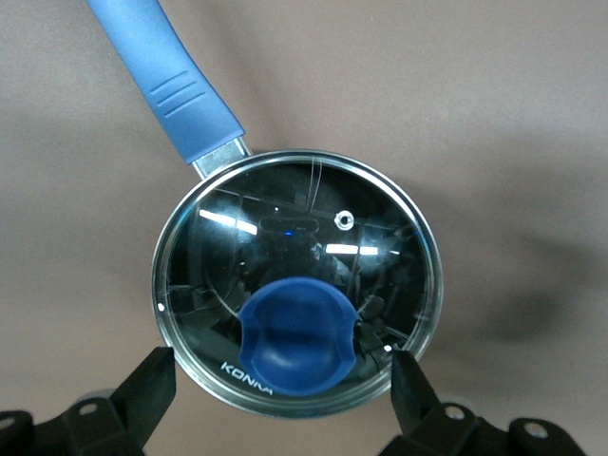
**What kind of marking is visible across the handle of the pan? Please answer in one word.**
Lines

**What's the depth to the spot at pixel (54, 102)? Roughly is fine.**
27cm

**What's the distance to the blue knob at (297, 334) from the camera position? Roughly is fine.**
18cm

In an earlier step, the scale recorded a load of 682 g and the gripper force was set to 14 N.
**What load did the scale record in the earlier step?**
The scale recorded a load of 682 g.

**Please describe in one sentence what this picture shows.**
The picture shows a pan with a blue handle and a see-through lid with a blue knob, resting on a plain brownish surface, with two black gripper fingers at the lower edge.

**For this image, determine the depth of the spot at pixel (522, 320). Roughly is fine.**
32cm

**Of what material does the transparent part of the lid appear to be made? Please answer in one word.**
Glass

